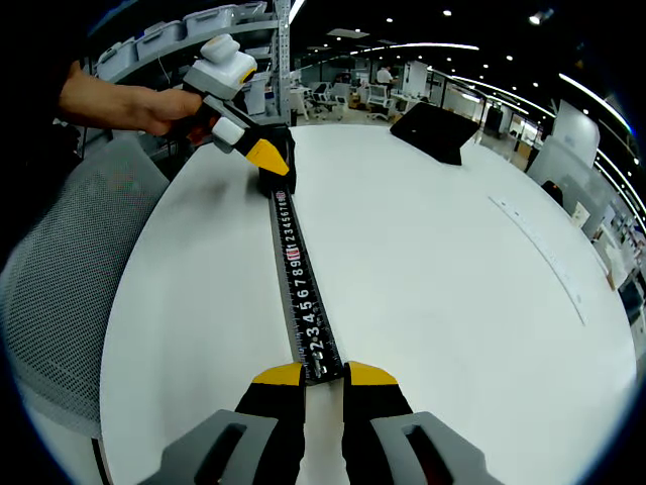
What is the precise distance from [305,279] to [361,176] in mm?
214

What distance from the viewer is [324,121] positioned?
2964 mm

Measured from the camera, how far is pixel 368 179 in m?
0.297

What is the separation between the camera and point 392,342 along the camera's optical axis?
139mm

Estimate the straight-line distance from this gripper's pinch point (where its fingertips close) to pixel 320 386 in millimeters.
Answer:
22

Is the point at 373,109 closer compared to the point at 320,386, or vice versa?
the point at 320,386

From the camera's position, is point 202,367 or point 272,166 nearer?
point 202,367

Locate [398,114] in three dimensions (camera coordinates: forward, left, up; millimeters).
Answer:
(3137, -1327, 2620)

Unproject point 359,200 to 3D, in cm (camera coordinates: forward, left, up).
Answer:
(25.6, -4.2, 7.0)

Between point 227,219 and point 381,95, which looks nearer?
point 227,219

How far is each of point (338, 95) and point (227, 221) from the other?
3993 millimetres

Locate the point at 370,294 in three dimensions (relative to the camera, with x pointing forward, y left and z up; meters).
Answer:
(0.166, -0.036, -0.030)

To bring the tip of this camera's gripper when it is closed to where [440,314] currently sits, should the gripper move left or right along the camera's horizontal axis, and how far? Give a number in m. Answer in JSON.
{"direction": "right", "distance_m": 0.090}

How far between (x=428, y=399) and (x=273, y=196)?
0.246m

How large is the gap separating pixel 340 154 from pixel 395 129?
28.3 cm

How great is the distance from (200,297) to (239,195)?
0.512ft

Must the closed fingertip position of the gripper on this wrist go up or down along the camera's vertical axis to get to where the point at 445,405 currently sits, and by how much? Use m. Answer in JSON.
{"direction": "down", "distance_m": 0.041}

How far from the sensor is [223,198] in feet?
0.837

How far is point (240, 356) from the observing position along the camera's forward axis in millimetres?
127

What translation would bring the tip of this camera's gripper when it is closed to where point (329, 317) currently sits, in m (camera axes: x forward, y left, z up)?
(0.026, 0.001, 0.018)

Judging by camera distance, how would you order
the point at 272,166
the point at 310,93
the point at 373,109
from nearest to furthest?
the point at 272,166, the point at 310,93, the point at 373,109

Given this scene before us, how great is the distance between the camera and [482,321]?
14.8 cm

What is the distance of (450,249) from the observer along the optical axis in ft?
0.680

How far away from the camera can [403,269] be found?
18.5 centimetres

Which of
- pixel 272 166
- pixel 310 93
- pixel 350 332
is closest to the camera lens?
pixel 350 332

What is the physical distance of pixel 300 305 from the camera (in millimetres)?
137

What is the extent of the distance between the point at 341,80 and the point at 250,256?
18.190 ft
